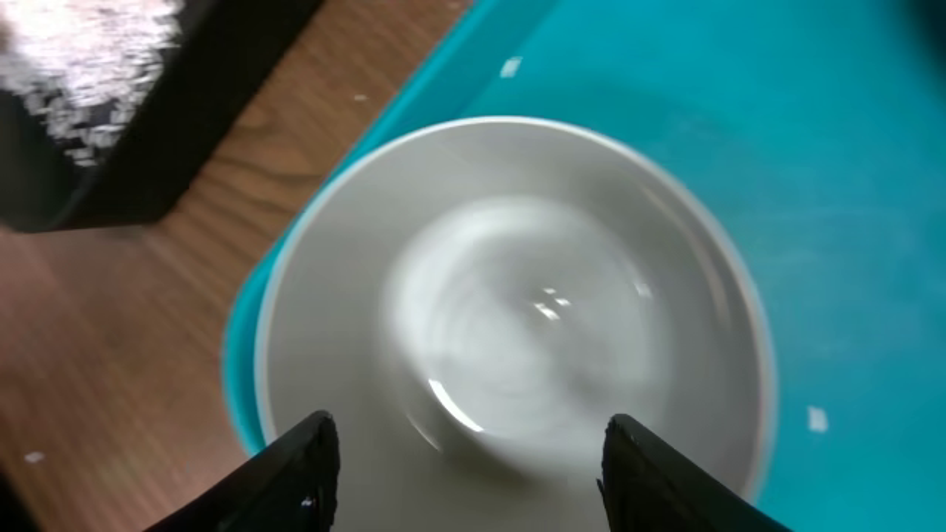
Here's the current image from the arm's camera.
(1) I need the distance from the fingertips to the teal tray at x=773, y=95. A rough figure will do.
Solution: 13 cm
